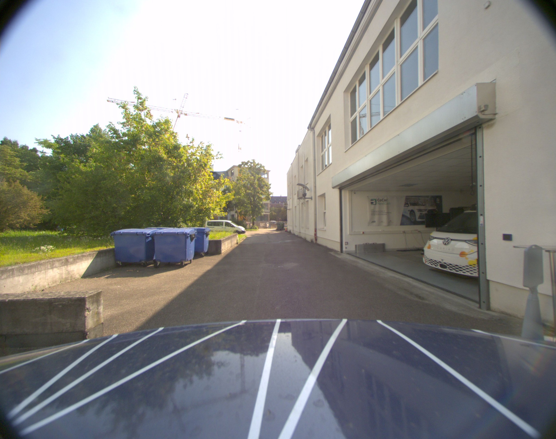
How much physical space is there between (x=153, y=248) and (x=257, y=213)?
108 ft

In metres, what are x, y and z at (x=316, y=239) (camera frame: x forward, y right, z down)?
(14.04, 2.73, 1.29)

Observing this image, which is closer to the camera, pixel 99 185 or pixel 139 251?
pixel 139 251

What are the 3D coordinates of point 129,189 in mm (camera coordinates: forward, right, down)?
(10354, -7918, -1709)

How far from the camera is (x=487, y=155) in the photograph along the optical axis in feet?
10.5

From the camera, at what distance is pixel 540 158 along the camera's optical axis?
2.59 m

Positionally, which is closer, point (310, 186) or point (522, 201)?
point (522, 201)

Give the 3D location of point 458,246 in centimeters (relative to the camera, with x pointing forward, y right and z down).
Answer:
(486, 446, 61)

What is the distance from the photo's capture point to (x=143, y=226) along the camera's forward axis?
10065 mm

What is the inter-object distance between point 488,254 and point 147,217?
42.1ft

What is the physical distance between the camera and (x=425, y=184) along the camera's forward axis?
7.20m

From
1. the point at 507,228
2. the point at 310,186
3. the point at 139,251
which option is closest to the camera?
the point at 507,228

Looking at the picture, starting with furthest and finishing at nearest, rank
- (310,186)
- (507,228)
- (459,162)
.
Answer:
(310,186)
(459,162)
(507,228)

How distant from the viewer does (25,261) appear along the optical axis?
5333mm

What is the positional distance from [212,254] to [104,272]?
3.95 m

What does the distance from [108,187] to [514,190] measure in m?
13.7

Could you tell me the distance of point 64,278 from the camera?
510 centimetres

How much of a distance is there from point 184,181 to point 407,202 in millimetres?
11723

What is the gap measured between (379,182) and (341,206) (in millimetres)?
2811

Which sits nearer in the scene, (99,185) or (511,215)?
(511,215)

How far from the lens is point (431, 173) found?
5.49 metres

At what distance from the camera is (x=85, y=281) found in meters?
5.66

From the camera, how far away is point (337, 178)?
8.86 m
